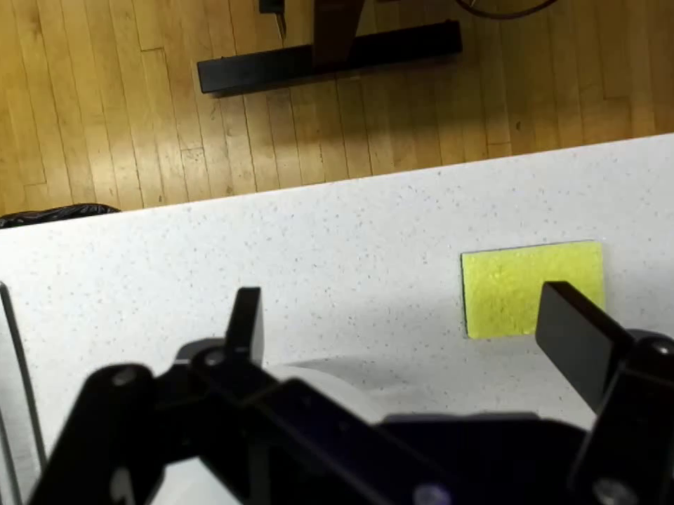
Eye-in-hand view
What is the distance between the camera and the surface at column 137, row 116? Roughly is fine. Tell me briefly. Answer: 1194 millimetres, roughly.
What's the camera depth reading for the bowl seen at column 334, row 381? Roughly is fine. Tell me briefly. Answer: Looks like 448 millimetres.
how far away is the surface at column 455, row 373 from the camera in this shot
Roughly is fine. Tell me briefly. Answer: Estimated at 455 millimetres.
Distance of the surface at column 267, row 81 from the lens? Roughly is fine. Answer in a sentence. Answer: The depth is 1191 millimetres.
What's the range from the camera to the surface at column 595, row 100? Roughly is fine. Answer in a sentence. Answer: That's 1296 millimetres.
